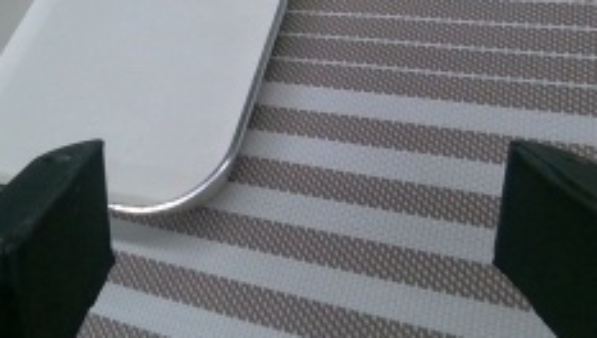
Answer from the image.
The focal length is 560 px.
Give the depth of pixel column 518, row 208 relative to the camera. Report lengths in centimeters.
9.5cm
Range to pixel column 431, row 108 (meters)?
0.198m
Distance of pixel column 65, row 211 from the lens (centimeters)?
7.7cm
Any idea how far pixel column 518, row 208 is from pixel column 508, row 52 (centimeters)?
12.5cm
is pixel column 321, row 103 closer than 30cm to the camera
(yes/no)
yes
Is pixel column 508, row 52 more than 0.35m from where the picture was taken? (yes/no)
no
